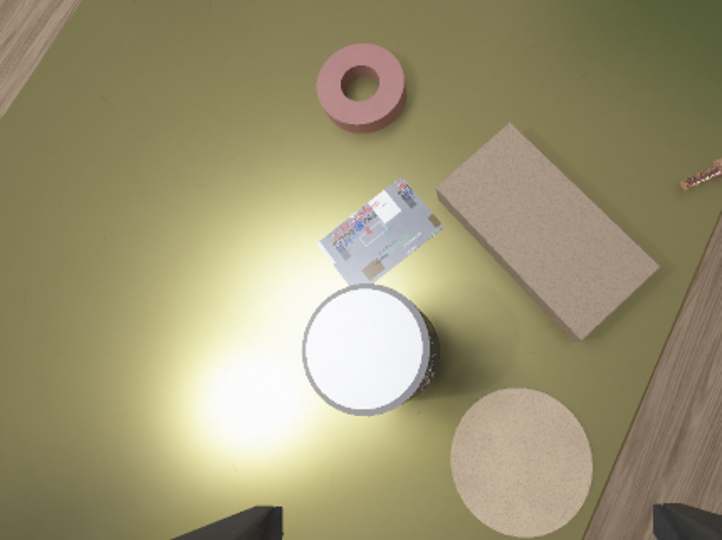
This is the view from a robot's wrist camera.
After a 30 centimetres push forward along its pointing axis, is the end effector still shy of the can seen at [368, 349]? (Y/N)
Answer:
N
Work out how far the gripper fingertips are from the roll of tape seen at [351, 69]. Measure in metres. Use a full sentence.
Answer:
From the fingertips, the distance to the roll of tape seen at [351, 69] comes to 0.409 metres.
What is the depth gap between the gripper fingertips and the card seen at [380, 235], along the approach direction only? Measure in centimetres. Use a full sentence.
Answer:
In the pointing direction, the distance still to close between the jaws and the card seen at [380, 235] is 34.5 centimetres.
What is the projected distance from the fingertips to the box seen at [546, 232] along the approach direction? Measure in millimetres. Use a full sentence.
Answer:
The remaining forward travel before the fingers are even with the box seen at [546, 232] is 299 millimetres.
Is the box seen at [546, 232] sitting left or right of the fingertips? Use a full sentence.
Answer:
To line up with the box seen at [546, 232], the gripper must shift right.
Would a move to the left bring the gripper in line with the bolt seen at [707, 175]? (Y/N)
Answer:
N
